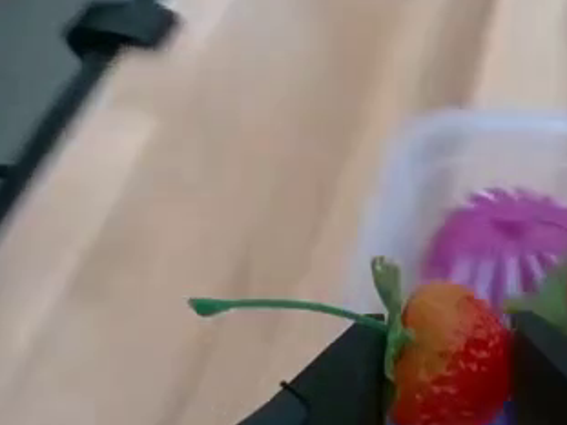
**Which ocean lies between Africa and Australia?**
The Indian Ocean lies between Africa and Australia.

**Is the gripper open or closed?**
Closed on a strawberry

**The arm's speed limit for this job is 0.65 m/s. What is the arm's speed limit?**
0.65 m/s

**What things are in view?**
Strawberry with a stem, clear plastic container, pink-purple ribbed item, something green, black gripper fingers, dark bar, wooden surface

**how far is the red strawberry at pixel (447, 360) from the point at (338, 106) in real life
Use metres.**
0.194

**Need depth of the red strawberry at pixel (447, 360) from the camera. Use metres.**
0.091

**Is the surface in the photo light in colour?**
Yes, the surface is a light wood colour.

